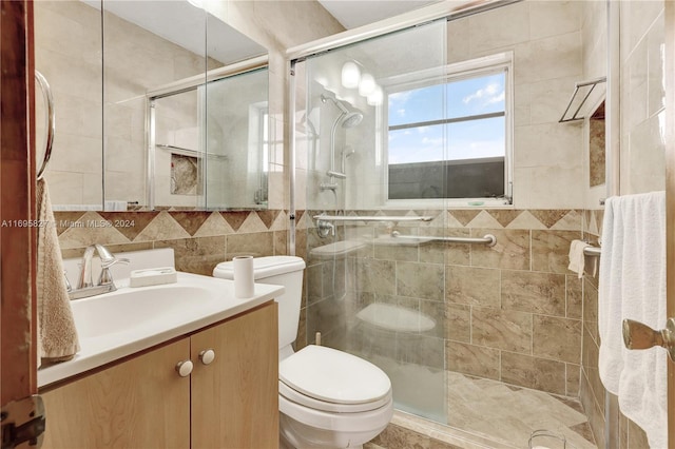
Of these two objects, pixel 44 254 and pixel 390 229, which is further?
pixel 390 229

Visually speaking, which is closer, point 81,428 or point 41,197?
point 41,197

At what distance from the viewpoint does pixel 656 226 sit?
0.67 metres

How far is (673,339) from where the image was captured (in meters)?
0.40

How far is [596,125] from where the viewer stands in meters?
1.60

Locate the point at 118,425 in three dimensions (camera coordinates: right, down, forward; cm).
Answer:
(-41, 38, 61)

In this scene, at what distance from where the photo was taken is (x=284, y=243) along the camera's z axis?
6.12ft

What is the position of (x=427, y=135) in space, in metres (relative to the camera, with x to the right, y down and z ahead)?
(0.42, -0.42, 1.53)

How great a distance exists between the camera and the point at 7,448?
26 centimetres

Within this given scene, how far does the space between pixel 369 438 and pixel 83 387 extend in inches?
37.3

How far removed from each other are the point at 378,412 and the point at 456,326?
44.5 inches

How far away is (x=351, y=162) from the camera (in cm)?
173

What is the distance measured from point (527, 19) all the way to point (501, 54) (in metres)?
0.22

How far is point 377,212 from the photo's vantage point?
1665 millimetres

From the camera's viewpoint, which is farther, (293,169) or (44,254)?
(293,169)

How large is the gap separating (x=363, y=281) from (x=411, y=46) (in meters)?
1.19

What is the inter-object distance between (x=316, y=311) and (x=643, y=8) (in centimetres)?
178

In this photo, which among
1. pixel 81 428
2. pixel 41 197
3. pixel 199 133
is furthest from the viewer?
pixel 199 133

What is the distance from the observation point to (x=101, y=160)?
3.41 ft

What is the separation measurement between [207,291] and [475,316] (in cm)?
166

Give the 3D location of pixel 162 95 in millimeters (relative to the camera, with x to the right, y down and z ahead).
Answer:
(-639, -473, 1196)

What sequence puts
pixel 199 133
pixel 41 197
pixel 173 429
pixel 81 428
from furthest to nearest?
pixel 199 133 > pixel 173 429 > pixel 81 428 > pixel 41 197

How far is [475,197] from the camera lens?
2131 millimetres
